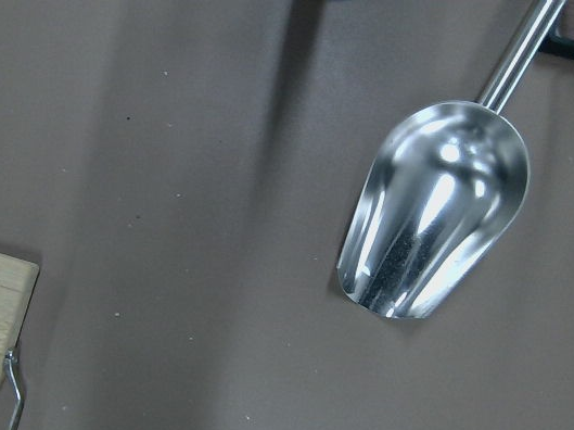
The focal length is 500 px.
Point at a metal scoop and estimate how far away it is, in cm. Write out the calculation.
Pixel: (434, 207)
Endpoints: (401, 122), (528, 185)
Apparent size = √((528 - 401)² + (185 - 122)²) = 142 px
Physical size ≈ 9.0 cm
Distance = focal length · physical size / apparent size = 500 · 9.0 / 142 = 31.7 cm
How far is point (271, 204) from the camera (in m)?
0.365
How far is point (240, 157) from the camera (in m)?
0.368
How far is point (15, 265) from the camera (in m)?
0.347
